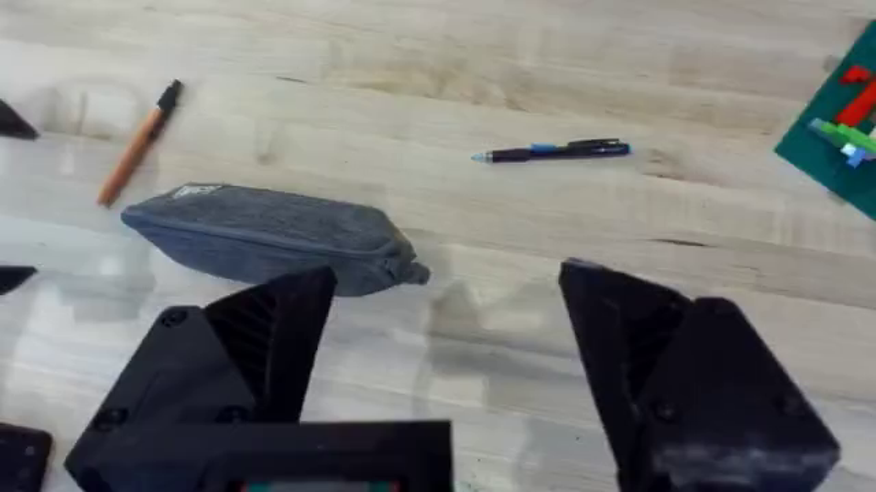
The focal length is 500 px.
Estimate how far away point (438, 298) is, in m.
0.466
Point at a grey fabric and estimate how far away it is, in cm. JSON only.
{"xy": [248, 234], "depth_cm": 38.9}
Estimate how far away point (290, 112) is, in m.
0.497
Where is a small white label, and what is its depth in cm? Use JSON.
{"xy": [189, 190], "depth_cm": 45.1}
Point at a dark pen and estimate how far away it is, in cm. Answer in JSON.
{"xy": [604, 148], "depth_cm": 46.4}
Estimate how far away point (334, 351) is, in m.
0.467
